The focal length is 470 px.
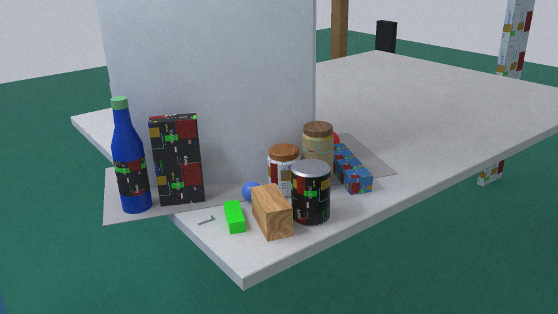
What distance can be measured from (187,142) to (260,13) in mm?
285

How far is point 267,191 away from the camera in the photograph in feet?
2.929

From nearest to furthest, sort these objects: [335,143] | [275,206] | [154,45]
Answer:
[275,206], [154,45], [335,143]

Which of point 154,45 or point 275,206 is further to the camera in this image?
point 154,45

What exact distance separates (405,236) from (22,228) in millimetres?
1827

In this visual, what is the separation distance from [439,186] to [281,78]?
424 millimetres

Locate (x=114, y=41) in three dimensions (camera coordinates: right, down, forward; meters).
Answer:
(-0.316, -0.221, 0.907)

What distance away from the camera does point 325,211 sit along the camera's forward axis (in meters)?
0.886

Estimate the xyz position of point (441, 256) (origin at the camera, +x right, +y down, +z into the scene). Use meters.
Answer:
(0.687, 0.423, 2.003)

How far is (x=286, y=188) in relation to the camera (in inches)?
38.44

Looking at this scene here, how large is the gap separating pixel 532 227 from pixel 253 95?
1778 millimetres

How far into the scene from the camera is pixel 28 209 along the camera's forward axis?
245.5 centimetres

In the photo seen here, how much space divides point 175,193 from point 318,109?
667 mm

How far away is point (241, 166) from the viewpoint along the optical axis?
3.405 feet

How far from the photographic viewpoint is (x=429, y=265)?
6.407ft

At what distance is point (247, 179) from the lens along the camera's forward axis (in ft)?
3.450

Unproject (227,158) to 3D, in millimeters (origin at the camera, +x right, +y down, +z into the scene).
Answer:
(-112, 3, 1027)

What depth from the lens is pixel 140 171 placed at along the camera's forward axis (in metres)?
0.919

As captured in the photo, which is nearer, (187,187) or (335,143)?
(187,187)

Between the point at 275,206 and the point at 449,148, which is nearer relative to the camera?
the point at 275,206

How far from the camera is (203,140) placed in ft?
3.297

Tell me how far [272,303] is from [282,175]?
0.959 meters

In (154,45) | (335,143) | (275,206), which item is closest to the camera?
(275,206)
